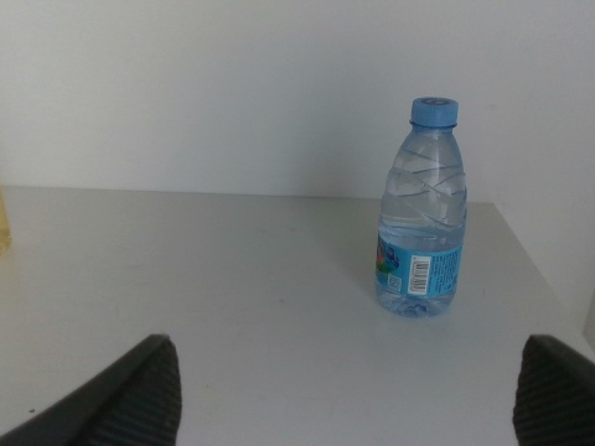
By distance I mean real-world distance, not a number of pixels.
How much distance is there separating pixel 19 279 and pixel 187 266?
0.138 metres

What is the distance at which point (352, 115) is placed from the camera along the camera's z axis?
2.017ft

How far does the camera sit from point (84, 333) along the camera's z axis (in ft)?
1.375

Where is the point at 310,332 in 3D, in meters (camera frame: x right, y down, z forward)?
(0.010, 0.084, 0.429)

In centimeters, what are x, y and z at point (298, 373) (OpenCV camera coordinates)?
(0.1, 10.3, 38.6)

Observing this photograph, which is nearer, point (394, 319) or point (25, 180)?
point (394, 319)

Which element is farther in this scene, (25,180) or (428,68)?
(25,180)

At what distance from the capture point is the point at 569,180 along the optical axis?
0.640m

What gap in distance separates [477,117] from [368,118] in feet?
0.393

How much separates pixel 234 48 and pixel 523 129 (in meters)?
0.326

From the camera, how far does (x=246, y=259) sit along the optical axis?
20.80 inches

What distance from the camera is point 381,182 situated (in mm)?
652

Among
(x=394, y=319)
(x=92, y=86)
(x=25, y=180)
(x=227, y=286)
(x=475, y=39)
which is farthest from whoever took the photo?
(x=25, y=180)

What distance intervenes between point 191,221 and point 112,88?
6.48 inches

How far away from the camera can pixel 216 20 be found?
571mm

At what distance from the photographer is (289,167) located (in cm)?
64.6

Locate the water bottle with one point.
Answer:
(423, 212)

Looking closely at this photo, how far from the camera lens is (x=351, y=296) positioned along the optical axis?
1.562 feet
